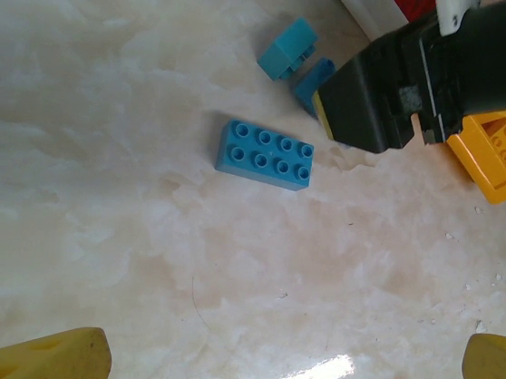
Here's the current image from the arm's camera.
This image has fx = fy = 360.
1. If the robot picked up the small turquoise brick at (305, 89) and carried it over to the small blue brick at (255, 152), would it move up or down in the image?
down
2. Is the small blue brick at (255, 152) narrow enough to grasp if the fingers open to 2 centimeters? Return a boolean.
false
